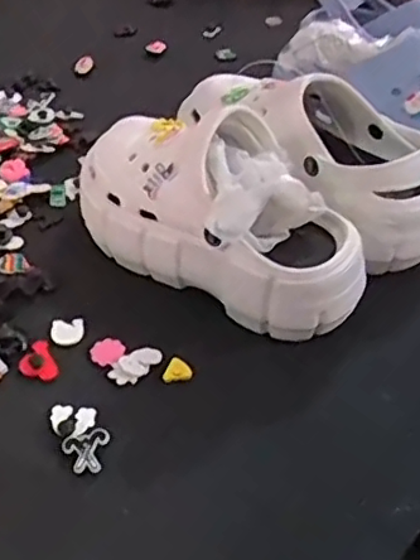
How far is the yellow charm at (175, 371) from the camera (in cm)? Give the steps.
Opposite edges: (162, 373), (193, 373)
True size ~ 2.3 cm
Size in pixels = 193 - 162 = 31 px
Focal length ~ 710 px
Distance from the camera = focal length * true size / size in pixels = 710 * 2.3 / 31 = 52.7 cm
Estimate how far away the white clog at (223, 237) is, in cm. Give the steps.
Opposite edges: (90, 148), (366, 287)
True size ~ 24.1 cm
Size in pixels = sqrt((366 - 90)**2 + (287 - 148)**2) = 309 px
Distance from the camera = focal length * true size / size in pixels = 710 * 24.1 / 309 = 55.4 cm
